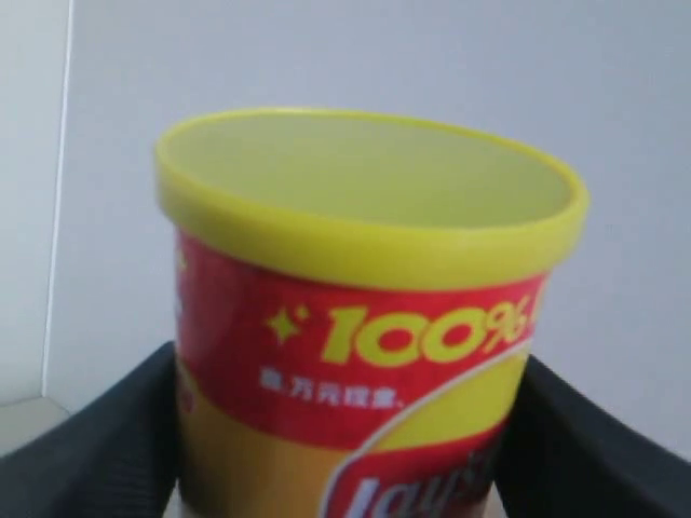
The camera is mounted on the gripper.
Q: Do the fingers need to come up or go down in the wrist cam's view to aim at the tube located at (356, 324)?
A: up
